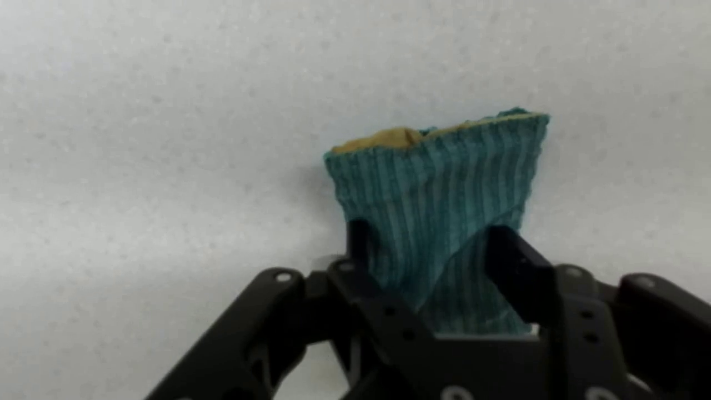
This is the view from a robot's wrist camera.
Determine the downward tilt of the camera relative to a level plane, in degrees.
71°
